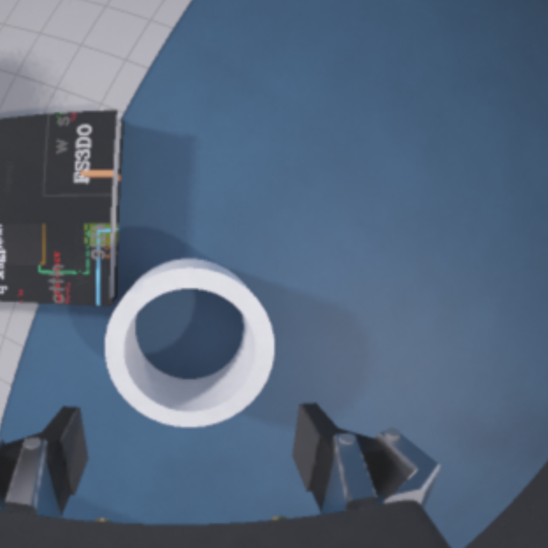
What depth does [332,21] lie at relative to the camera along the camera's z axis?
241 millimetres

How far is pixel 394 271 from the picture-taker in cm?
27.8

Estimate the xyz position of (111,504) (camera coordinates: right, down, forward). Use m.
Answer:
(-0.133, 0.200, 0.256)

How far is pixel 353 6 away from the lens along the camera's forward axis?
0.243m

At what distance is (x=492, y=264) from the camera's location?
0.987 ft

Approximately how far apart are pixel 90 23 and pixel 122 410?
288 millimetres

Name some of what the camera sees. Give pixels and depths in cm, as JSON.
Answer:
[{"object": "book", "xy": [9, 209], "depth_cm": 18.6}]

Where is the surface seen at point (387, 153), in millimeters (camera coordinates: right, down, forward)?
(87, -89, 263)

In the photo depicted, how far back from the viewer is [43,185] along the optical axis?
18.9 centimetres

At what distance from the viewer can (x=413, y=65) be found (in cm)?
26.0

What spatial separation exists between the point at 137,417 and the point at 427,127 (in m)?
0.317

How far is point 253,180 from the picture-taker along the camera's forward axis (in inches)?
9.63

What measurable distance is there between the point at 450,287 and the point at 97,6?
0.345 meters

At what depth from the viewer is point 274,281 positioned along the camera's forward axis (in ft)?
0.846

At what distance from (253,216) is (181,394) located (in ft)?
0.416
